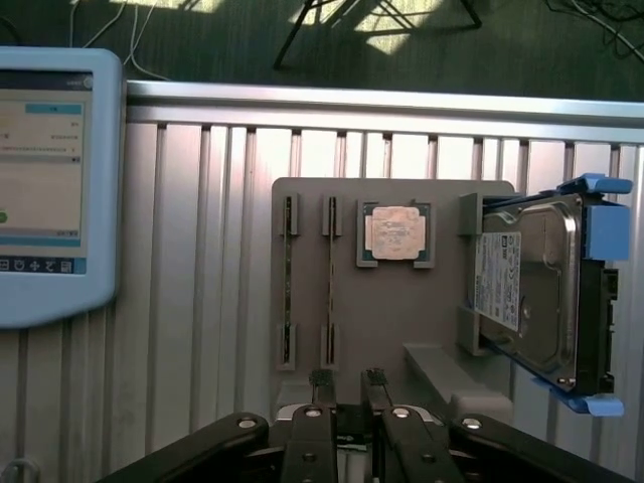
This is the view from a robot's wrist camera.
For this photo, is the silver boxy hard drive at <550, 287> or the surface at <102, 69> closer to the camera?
The silver boxy hard drive at <550, 287>.
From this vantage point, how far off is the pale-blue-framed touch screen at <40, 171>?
0.320 meters.
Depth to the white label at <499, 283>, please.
0.271 meters.
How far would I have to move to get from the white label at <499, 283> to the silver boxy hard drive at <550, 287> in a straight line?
0.061 meters.
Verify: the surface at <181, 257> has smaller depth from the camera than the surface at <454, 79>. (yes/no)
Yes.
